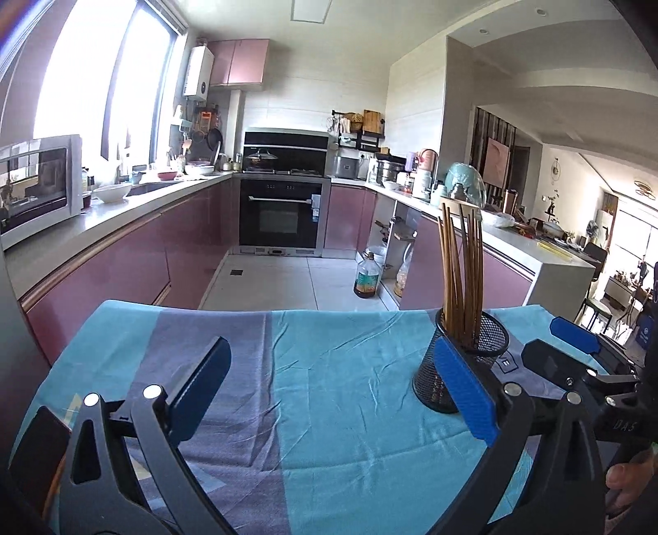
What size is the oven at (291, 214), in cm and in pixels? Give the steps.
Actual size: about 81.8 cm
Edges: (239, 212), (326, 216)
Size in pixels = sqrt((326 - 239)^2 + (216 - 212)^2) = 87 px
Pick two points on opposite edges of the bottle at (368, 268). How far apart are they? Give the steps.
Actual size: about 34.8 cm
Edges: (364, 297), (371, 252)
Size in pixels = sqrt((371 - 364)^2 + (297 - 252)^2) = 46 px
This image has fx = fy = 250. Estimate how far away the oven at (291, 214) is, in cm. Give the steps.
Distance from the camera = focal length * actual size / size in pixels = 250 * 81.8 / 87 = 235.1 cm
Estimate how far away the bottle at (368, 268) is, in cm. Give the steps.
Distance from the camera = focal length * actual size / size in pixels = 250 * 34.8 / 46 = 189.1 cm
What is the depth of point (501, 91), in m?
1.927
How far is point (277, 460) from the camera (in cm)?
16.6
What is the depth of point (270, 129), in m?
2.309
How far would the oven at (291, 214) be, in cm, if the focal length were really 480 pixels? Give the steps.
Distance from the camera = focal length * actual size / size in pixels = 480 * 81.8 / 87 = 451.3 cm
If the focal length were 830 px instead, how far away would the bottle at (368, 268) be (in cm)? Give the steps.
Distance from the camera = focal length * actual size / size in pixels = 830 * 34.8 / 46 = 627.9 cm
